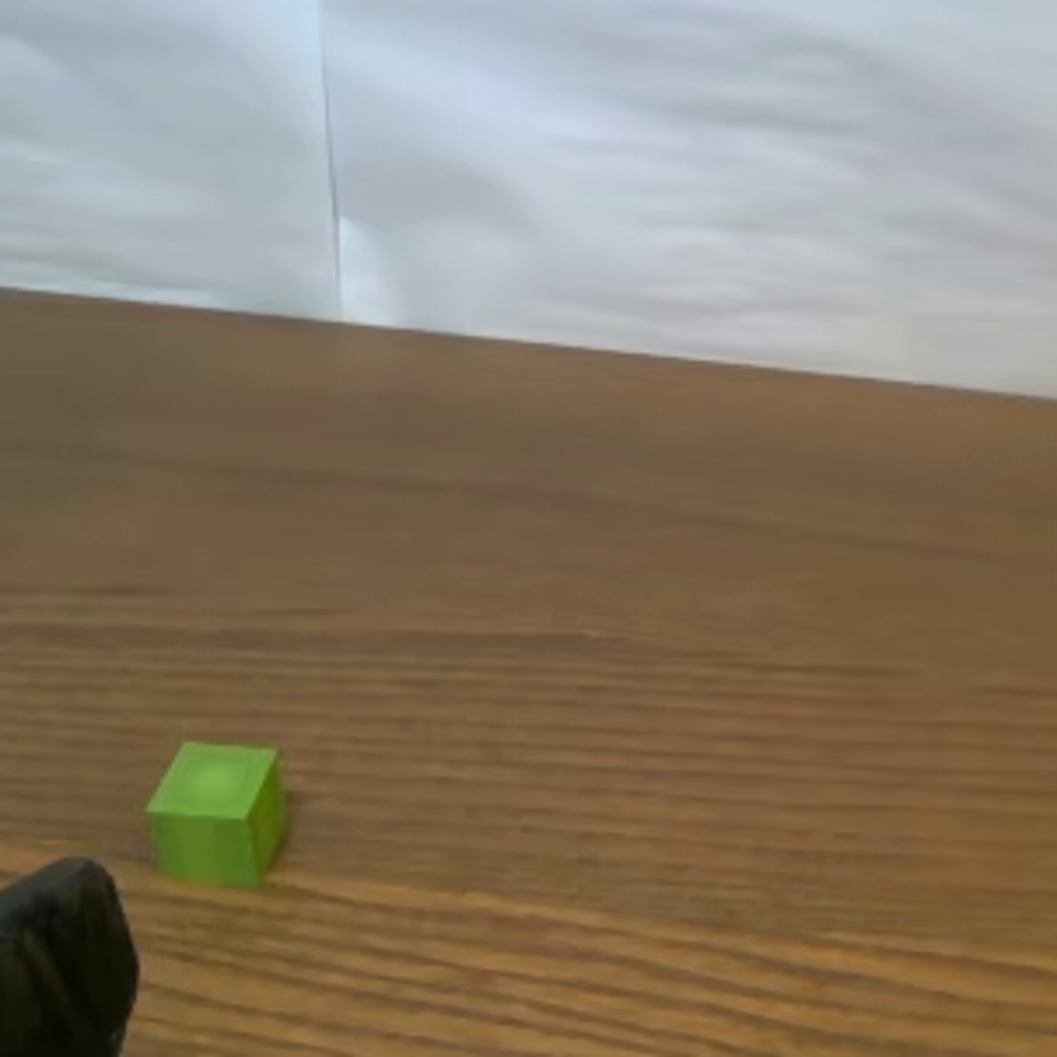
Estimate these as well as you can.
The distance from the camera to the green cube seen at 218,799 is 303mm.
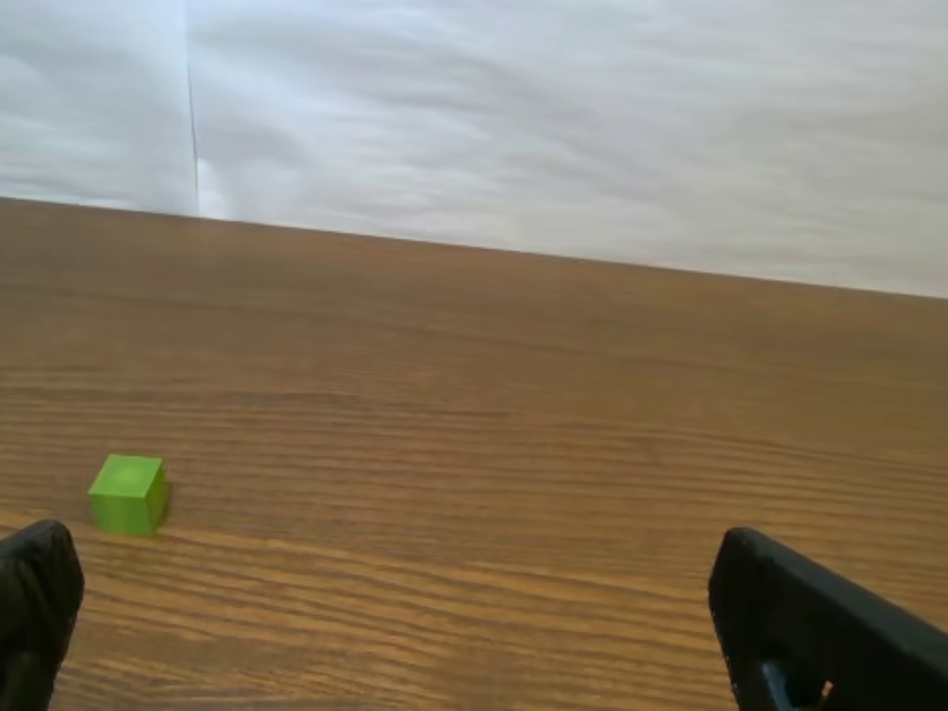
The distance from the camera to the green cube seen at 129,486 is 303mm.
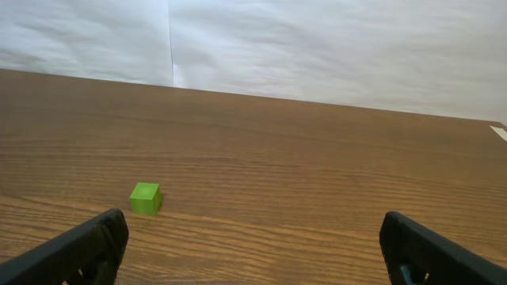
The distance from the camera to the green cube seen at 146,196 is 301mm.
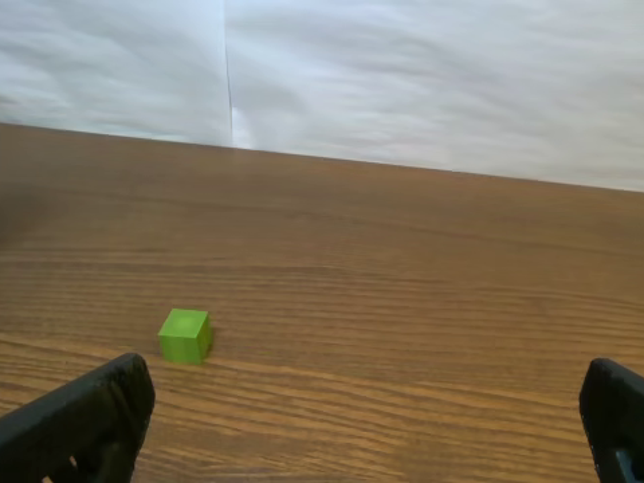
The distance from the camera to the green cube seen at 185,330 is 303mm.
